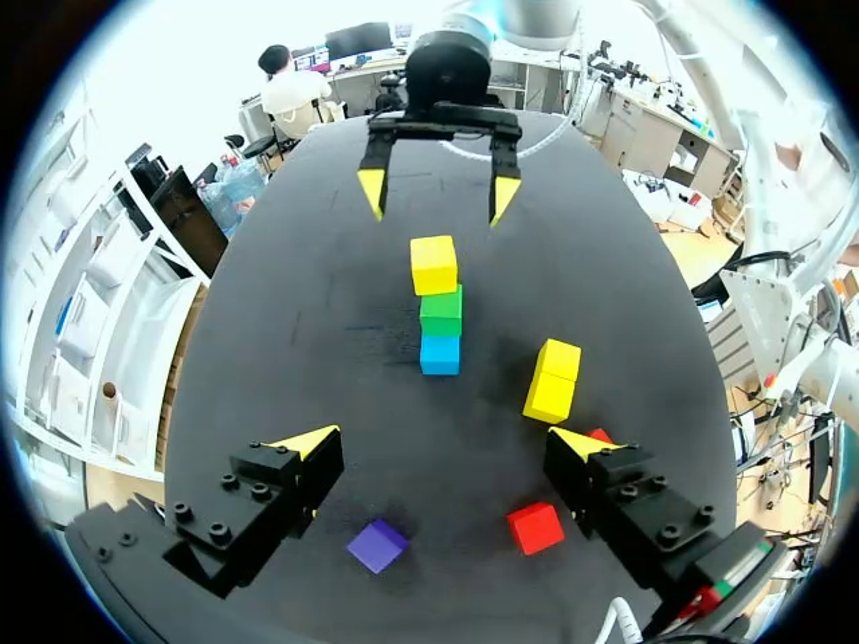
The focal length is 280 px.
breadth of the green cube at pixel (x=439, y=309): 30mm
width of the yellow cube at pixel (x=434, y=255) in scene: 29mm
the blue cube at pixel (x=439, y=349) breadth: 30mm
